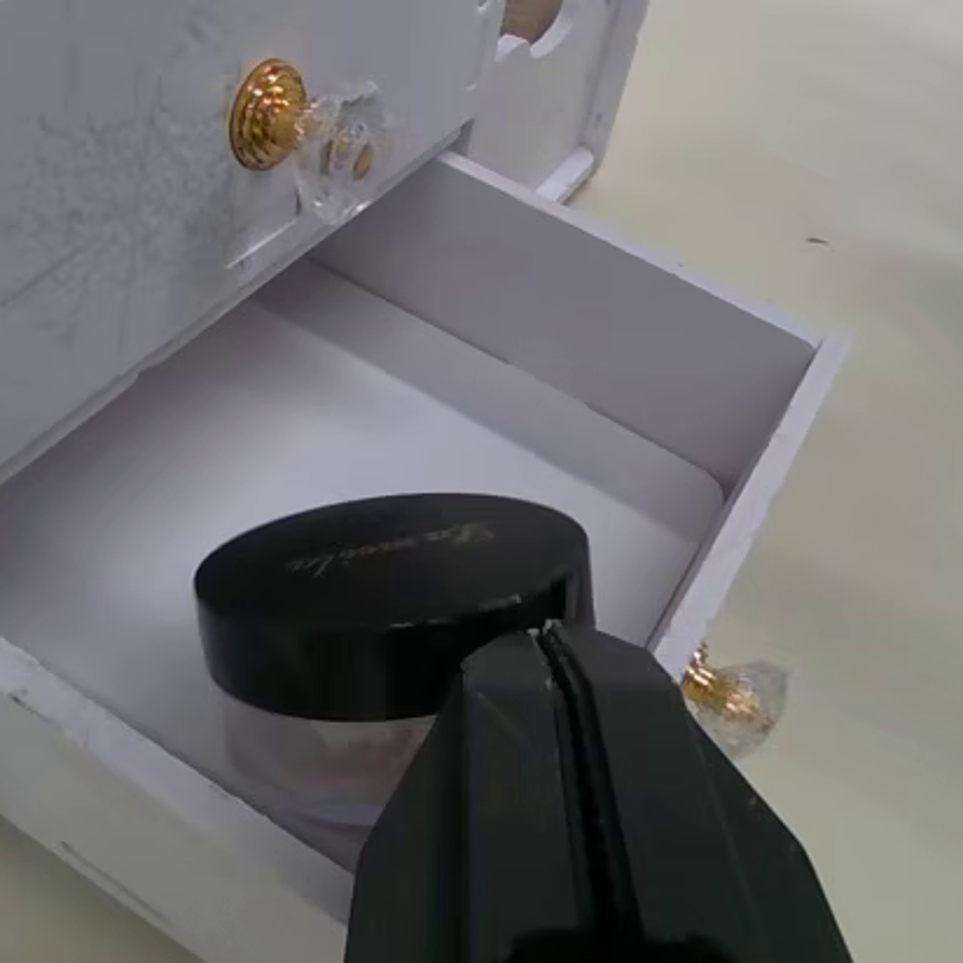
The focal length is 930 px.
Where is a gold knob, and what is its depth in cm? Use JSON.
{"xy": [269, 106], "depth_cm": 12.1}
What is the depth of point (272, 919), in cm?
9.9
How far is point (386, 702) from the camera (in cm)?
9.9
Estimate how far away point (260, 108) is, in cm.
11.9
